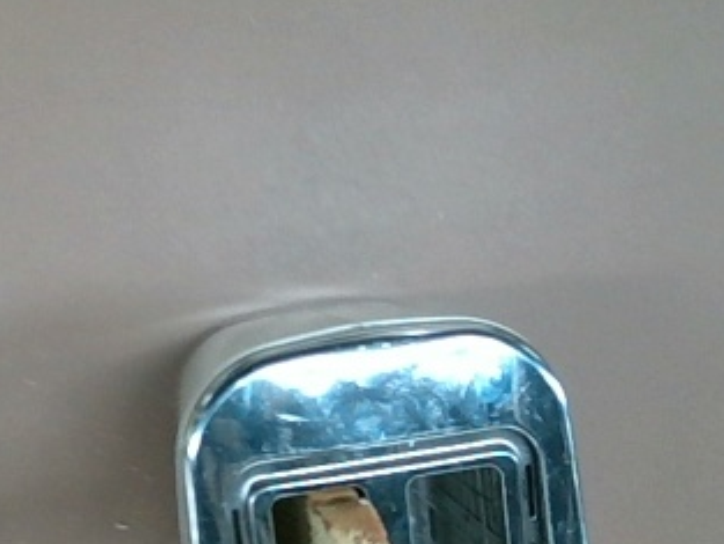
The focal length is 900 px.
* **distance camera to the chrome-topped toaster located at x=375, y=397:** 13 inches
* **sensor-to-surface at x=579, y=128 distance:** 21 inches
* **the surface at x=246, y=128 depth:** 20 inches
* **camera-to-surface at x=183, y=466 distance:** 13 inches
